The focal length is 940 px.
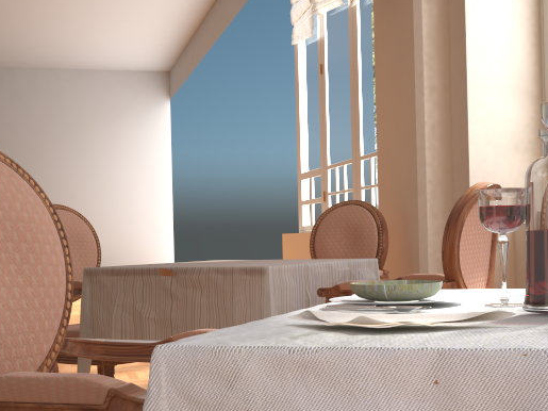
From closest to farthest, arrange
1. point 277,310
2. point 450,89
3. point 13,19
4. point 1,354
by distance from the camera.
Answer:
1. point 1,354
2. point 277,310
3. point 450,89
4. point 13,19

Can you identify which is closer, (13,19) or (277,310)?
(277,310)

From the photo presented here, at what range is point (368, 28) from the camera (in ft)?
20.7

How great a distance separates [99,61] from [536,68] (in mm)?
14027

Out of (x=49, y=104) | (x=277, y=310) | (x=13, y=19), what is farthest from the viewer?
(x=49, y=104)

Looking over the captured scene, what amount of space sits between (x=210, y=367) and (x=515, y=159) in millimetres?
3382

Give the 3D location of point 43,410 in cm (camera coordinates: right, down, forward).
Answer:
(-25, 22, 103)

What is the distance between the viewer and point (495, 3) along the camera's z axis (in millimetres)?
3982

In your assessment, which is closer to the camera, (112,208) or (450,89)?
(450,89)

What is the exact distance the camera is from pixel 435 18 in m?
4.11

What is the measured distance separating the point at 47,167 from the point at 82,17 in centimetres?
462

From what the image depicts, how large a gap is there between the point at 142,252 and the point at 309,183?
1062cm

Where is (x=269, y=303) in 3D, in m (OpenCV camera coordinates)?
(-0.01, 0.31, 2.95)

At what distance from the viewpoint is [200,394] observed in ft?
2.60

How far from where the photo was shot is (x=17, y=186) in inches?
56.9

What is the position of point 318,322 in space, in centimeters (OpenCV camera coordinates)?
(4, 11, 91)

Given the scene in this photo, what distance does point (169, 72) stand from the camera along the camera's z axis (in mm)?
18330

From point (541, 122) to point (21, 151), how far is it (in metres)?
14.9

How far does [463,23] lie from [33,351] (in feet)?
9.74

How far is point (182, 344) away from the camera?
809 millimetres

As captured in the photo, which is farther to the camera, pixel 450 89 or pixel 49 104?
pixel 49 104

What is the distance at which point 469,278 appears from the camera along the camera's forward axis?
2.97 metres

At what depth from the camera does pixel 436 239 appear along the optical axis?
4077 mm
